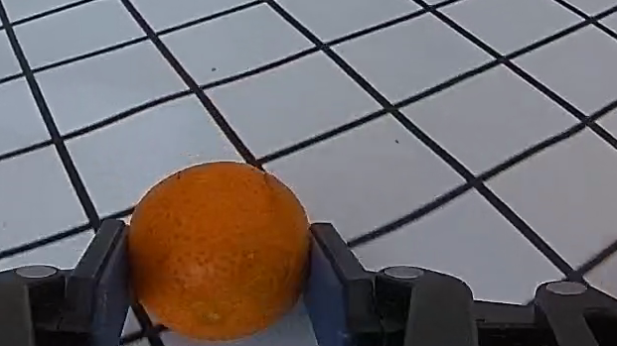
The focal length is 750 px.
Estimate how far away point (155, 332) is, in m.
0.17
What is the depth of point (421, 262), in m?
0.17
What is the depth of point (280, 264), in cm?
13.3
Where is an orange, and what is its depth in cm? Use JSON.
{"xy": [217, 243], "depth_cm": 13.3}
